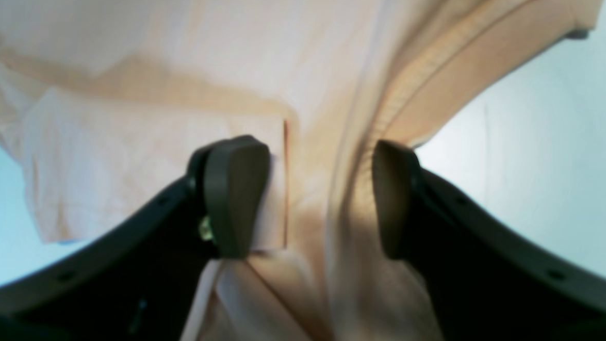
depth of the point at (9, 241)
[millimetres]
209
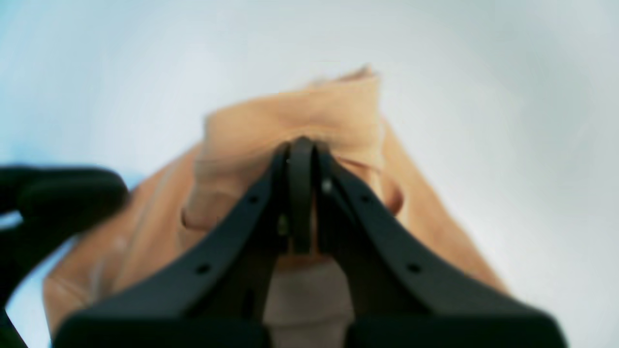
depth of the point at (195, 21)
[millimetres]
198
